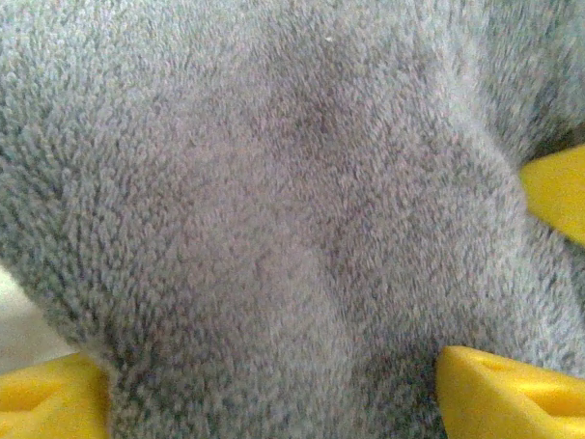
In the real scene, the surface at column 115, row 120 and the surface at column 69, row 55 are separated by 0.023 m, point to point.
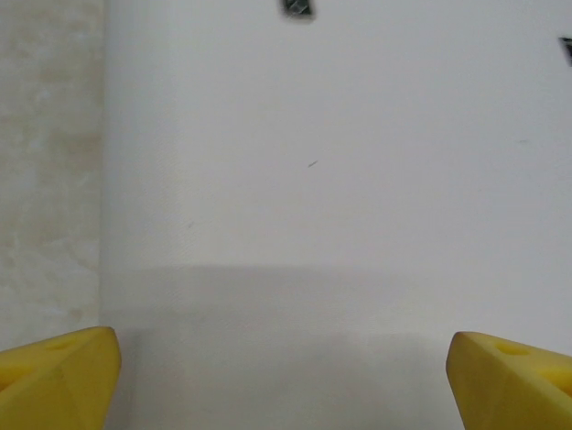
In the real scene, the surface at column 199, row 91 and the surface at column 186, row 344 are separated by 0.088 m, point to point.
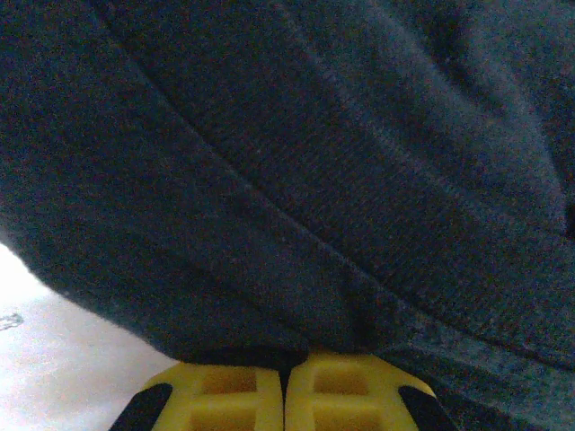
In the real scene, the surface at column 56, row 358 and the surface at column 55, row 284 are separated by 0.026 m, point to point.
